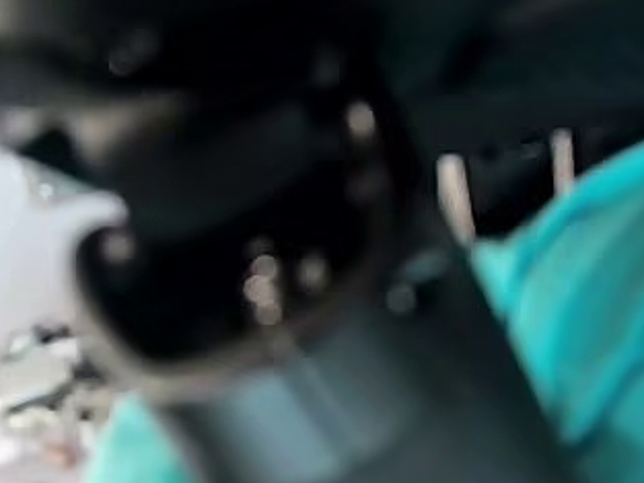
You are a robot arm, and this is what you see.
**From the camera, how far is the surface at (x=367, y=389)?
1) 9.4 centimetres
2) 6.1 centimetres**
2

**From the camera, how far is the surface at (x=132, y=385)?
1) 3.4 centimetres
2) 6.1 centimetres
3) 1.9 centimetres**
2

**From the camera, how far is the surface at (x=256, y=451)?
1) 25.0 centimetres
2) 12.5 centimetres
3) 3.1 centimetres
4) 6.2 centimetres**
4

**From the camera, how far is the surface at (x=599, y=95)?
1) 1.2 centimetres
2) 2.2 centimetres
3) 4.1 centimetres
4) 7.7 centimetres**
4

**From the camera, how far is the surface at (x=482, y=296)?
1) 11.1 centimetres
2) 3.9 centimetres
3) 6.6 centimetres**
3

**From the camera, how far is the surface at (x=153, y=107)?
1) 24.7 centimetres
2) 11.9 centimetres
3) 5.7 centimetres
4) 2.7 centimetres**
3

